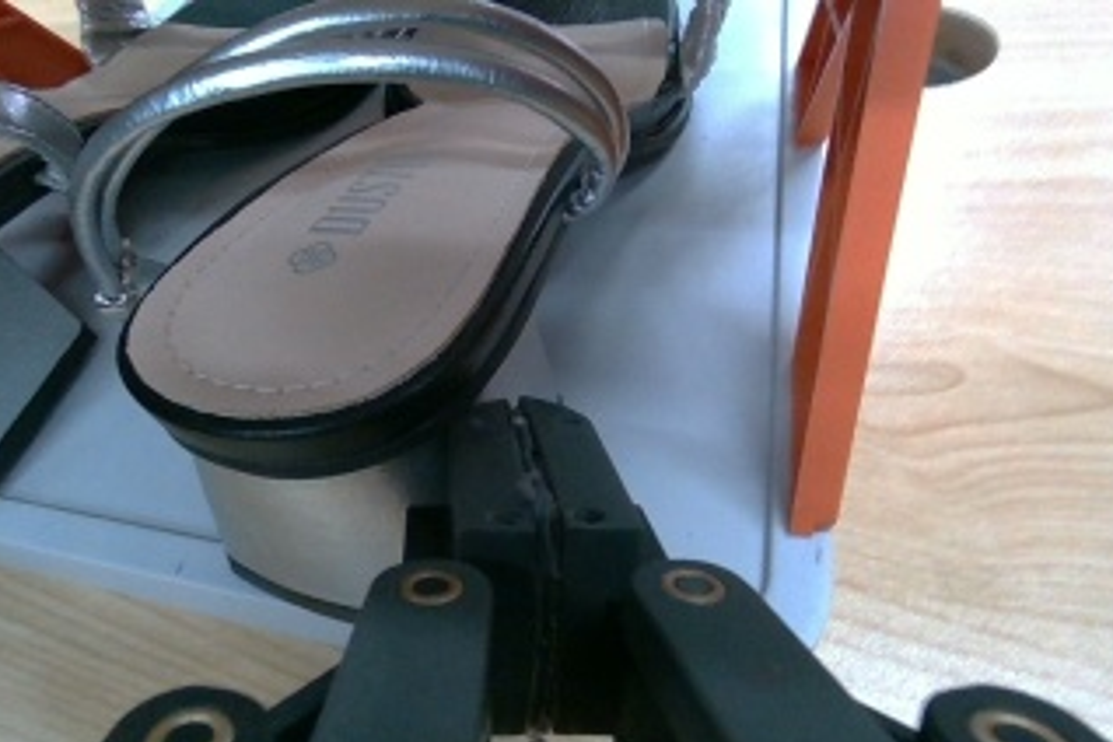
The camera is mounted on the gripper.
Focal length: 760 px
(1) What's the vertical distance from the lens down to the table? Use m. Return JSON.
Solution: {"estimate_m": 0.129}
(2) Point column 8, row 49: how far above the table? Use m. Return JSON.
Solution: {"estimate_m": 0.037}
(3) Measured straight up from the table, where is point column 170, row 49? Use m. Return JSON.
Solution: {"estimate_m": 0.023}
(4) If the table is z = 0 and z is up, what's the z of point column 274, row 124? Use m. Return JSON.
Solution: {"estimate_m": 0.016}
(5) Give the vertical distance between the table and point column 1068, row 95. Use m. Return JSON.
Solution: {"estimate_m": 0.000}
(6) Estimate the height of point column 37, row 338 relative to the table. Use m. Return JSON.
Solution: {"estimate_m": 0.024}
